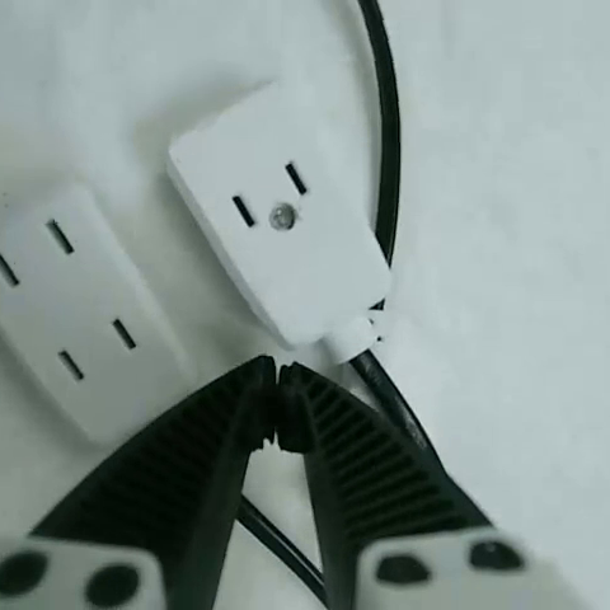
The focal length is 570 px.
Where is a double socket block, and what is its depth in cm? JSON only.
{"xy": [71, 306], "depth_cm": 13.0}
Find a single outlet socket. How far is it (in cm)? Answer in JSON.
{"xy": [280, 248], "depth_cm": 12.9}
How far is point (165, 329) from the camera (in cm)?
13.5
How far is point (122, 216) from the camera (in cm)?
14.0
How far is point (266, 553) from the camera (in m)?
0.150
